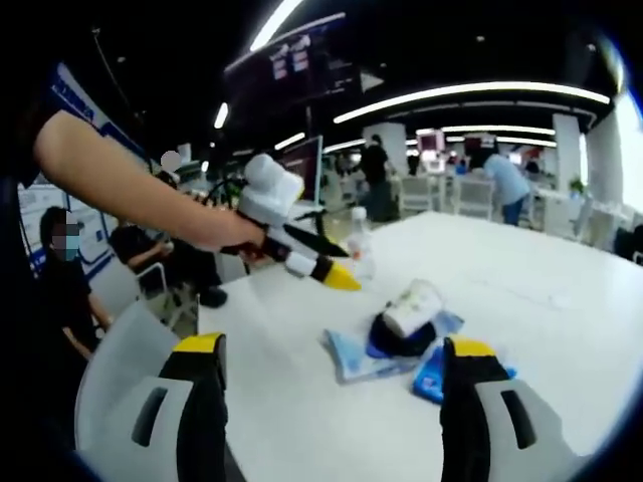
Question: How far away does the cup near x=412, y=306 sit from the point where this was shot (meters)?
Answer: About 0.29 meters

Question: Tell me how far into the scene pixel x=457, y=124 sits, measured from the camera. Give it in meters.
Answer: About 3.99 meters

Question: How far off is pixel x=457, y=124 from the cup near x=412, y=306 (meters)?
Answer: About 5.68 meters

